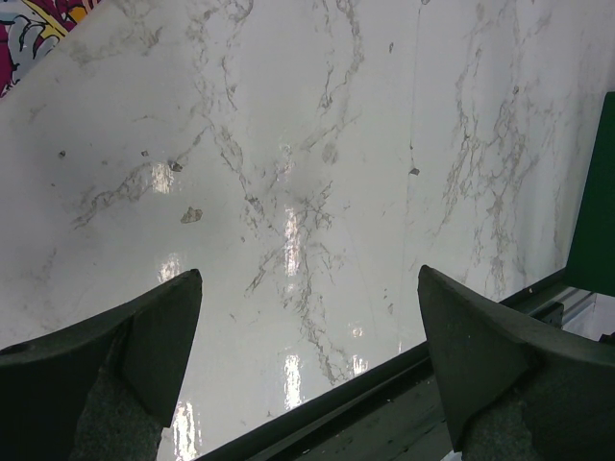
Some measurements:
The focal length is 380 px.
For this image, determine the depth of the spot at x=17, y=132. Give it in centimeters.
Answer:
Around 13.6 centimeters.
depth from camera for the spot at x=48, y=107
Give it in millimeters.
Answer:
Around 140 millimeters.
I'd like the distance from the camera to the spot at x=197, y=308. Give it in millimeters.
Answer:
Around 145 millimeters.
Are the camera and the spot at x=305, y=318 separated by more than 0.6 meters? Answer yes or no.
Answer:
No.
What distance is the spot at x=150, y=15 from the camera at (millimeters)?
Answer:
Around 156 millimeters.
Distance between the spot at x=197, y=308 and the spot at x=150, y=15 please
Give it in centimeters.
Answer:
Around 12.3 centimeters.
